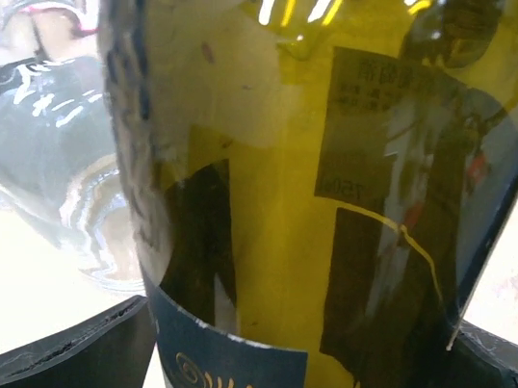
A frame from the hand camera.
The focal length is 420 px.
In the left-right direction, the dark wine bottle is displaced from the claw by 1.2 centimetres to the right.
Relative to the camera, the dark wine bottle sits at a depth of 6.1 centimetres.
